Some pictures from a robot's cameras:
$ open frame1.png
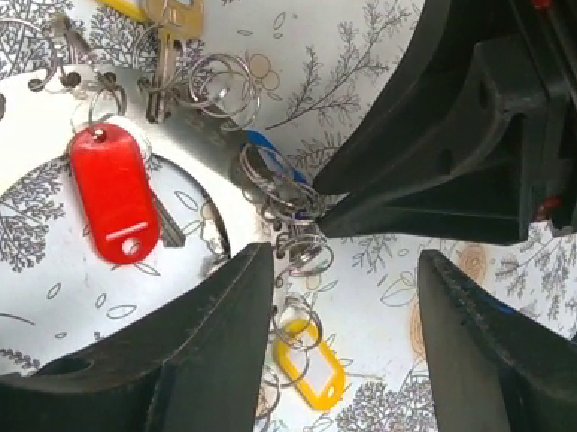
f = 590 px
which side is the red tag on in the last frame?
Left
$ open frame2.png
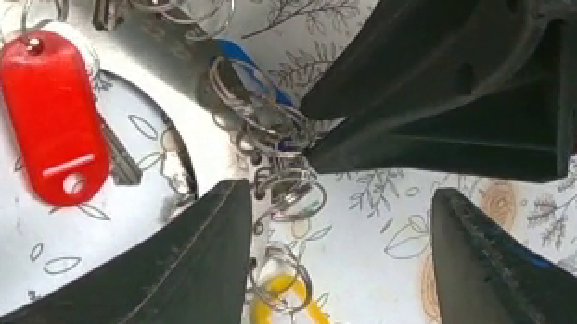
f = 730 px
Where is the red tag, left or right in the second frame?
Left
